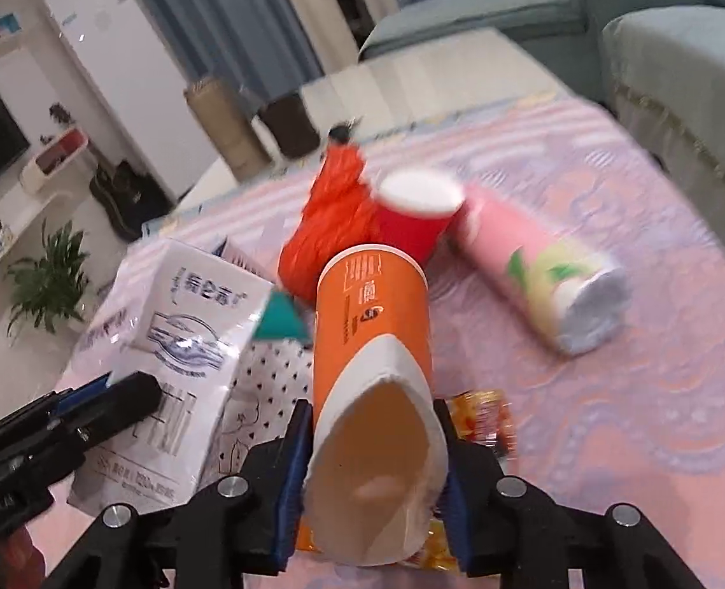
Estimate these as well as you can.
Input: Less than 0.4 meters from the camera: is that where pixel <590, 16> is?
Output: no
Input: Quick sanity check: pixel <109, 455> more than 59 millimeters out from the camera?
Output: yes
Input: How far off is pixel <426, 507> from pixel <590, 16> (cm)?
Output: 127.3 centimeters
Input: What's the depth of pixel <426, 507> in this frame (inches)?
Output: 3.4 inches
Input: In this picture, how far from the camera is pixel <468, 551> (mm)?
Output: 61 millimeters
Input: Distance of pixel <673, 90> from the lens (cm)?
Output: 52.1 centimeters
